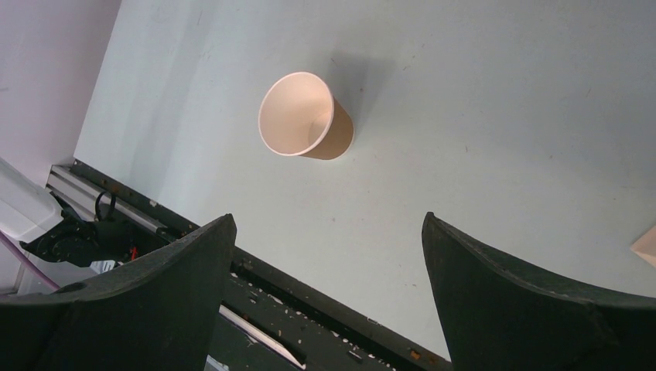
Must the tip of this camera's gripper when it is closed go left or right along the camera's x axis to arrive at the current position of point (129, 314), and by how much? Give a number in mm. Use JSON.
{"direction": "left", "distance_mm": 42}

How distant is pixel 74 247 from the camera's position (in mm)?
451

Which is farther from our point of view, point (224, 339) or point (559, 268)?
point (224, 339)

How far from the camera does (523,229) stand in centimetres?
31.8

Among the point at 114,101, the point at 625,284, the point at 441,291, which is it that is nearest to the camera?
the point at 441,291

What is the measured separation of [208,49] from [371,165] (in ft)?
1.14

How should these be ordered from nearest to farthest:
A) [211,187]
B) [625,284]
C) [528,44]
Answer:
[625,284] < [528,44] < [211,187]

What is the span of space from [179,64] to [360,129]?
0.36 meters

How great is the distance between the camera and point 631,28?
299 millimetres

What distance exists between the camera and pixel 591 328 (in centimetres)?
5.3

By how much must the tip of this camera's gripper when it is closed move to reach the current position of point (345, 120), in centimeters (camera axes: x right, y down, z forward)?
(1.8, -8.9, 21.9)

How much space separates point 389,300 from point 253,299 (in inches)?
7.31

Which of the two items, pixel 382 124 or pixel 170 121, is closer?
pixel 382 124

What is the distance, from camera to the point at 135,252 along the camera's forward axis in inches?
21.02

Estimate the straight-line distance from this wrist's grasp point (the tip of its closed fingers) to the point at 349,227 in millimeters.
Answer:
250

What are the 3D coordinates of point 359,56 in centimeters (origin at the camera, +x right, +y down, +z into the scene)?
(3.6, -16.3, 41.7)

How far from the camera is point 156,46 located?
59.8 cm

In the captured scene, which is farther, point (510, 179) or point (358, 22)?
point (358, 22)

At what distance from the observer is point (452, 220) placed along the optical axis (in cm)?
34.8

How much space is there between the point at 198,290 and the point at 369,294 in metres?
0.30

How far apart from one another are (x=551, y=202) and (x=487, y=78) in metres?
0.14

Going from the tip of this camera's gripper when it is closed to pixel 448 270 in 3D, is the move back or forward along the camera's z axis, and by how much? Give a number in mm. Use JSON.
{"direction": "back", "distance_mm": 33}

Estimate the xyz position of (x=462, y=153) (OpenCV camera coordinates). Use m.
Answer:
(0.139, -0.034, 0.350)

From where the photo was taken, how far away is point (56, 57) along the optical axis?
65.1cm

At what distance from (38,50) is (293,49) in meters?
0.53

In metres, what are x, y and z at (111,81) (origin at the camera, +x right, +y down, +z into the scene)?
(-0.432, -0.205, 0.649)

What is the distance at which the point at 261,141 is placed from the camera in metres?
0.47
